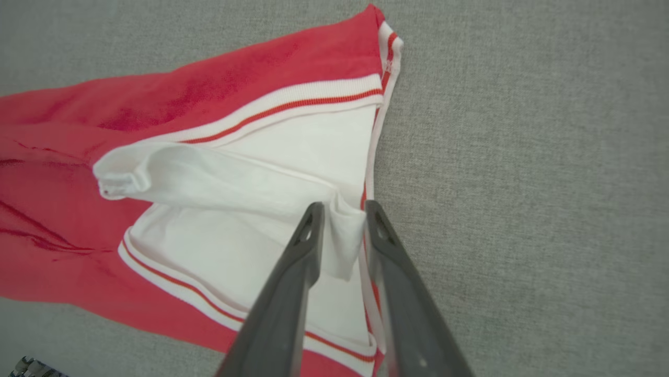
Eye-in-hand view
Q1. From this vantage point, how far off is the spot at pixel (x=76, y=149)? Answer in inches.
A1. 5.8

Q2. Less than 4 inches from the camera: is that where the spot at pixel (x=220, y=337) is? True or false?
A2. False

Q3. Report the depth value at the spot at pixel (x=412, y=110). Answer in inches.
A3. 5.7

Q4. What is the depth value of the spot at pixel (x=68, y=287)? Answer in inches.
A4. 6.1

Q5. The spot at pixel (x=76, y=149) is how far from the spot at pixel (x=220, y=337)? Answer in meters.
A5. 0.139

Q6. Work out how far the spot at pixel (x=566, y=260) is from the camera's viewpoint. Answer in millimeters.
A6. 125

